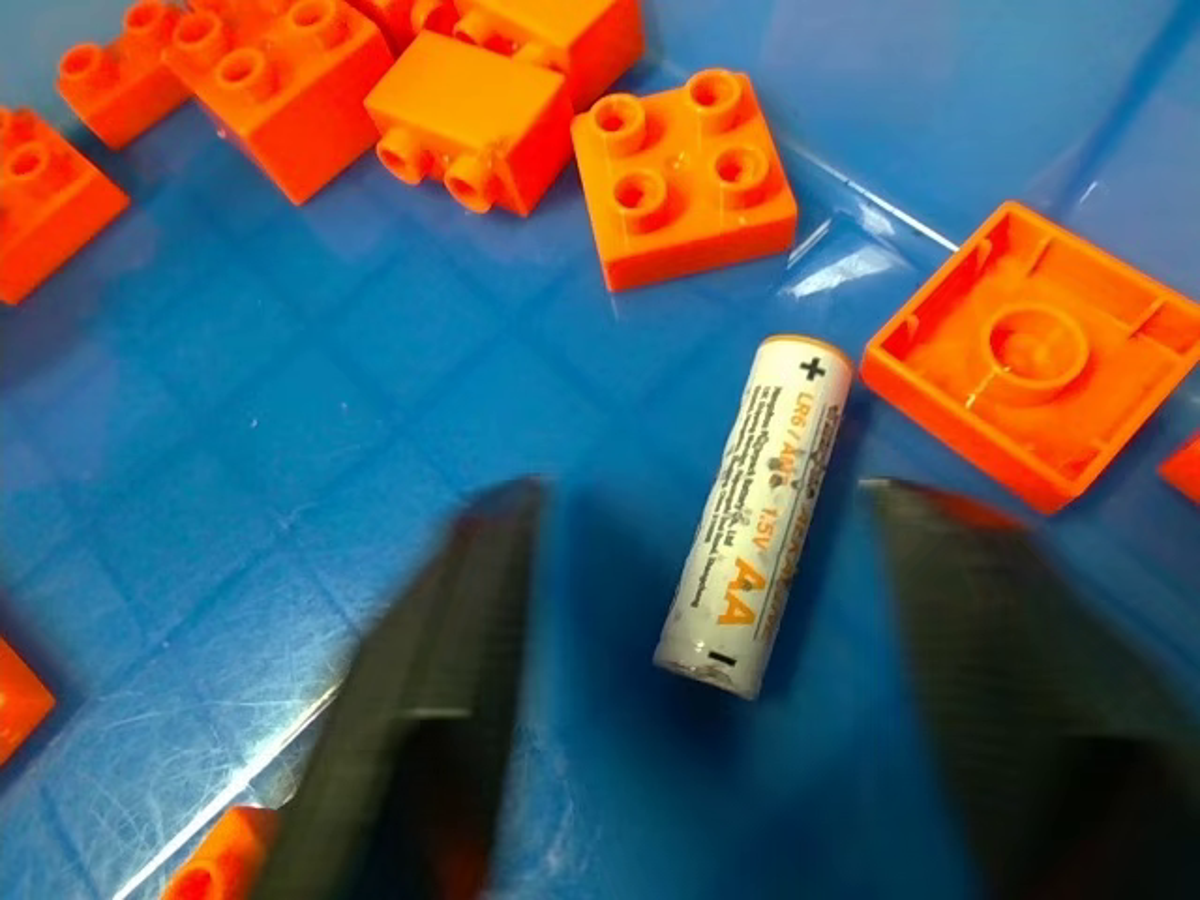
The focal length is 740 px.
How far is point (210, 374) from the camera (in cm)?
13.5
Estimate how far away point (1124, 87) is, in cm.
11.7
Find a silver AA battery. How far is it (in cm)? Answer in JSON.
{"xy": [764, 512], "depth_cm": 10.0}
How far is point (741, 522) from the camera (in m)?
0.100
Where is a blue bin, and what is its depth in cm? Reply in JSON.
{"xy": [282, 432], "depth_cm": 12.8}
